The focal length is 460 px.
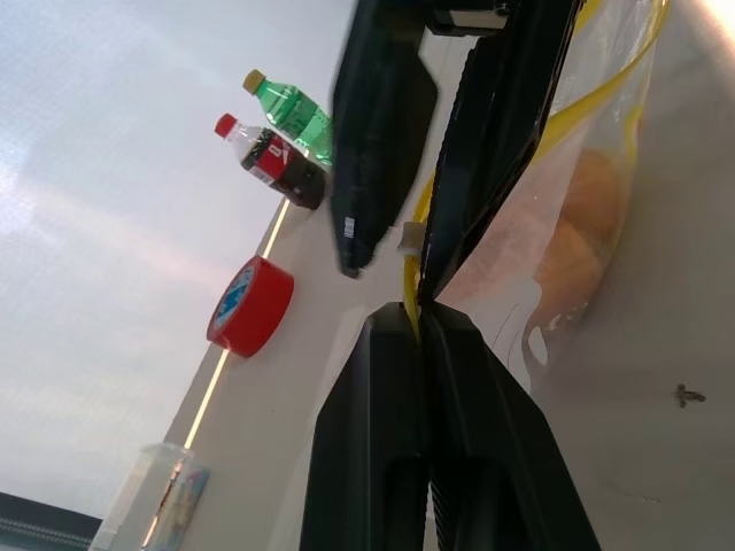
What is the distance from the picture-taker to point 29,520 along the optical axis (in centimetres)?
65.7

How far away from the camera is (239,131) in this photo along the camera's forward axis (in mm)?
555

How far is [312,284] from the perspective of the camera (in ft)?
1.57

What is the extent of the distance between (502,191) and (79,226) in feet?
2.73

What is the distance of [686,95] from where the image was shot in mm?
202

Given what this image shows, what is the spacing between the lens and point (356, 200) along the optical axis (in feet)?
0.32

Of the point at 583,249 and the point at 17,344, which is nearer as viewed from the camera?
the point at 583,249

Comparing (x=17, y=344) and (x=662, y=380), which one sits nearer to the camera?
(x=662, y=380)

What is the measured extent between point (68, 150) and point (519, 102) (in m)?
0.87

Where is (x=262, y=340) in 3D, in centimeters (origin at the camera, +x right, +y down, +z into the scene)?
(-11.6, 6.8, 50.0)

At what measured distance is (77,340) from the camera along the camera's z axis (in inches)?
28.63

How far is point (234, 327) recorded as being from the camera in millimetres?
489

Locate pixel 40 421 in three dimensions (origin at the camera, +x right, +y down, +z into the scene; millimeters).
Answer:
(-499, 220, 685)

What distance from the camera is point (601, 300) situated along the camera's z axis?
18.2 centimetres

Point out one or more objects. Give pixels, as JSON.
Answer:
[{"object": "clear plastic bag", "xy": [574, 218]}]

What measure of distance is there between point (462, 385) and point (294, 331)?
39.7cm

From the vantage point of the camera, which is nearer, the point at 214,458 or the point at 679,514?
the point at 679,514

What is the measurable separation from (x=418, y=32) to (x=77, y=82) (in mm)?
889
